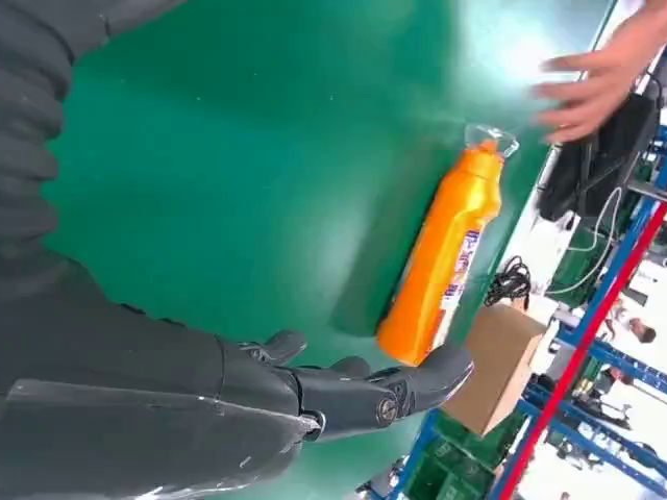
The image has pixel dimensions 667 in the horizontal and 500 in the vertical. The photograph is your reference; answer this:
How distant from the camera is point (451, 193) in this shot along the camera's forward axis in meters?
0.503

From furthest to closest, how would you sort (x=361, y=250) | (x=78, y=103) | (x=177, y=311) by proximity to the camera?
(x=361, y=250) → (x=177, y=311) → (x=78, y=103)

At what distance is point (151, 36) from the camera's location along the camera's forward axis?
0.244 meters

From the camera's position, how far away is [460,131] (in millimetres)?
531

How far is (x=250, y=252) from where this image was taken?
0.363m

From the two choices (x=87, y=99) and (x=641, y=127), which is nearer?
(x=87, y=99)

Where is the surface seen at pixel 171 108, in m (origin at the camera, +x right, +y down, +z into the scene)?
(-0.094, -0.082, 0.268)

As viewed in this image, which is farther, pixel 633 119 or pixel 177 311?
pixel 633 119

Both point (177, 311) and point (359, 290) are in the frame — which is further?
point (359, 290)

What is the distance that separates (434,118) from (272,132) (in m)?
0.216

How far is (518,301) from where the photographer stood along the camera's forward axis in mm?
919

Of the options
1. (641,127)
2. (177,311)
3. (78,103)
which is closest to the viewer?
(78,103)

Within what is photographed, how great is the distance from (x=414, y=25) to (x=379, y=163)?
0.407 feet

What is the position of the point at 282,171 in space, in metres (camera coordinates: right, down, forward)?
(-0.038, -0.061, 0.351)

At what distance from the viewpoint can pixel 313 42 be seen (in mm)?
320

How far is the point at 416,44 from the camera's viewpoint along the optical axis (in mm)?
401

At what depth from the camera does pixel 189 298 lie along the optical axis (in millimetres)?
337

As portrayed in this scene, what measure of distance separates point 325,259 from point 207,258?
134 millimetres

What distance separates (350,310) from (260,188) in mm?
223

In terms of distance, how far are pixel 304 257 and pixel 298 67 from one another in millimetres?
166

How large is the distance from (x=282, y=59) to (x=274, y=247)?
0.146 m

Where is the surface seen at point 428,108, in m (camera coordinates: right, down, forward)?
(0.099, -0.146, 0.460)

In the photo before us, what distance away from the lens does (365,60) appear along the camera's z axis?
1.198 ft
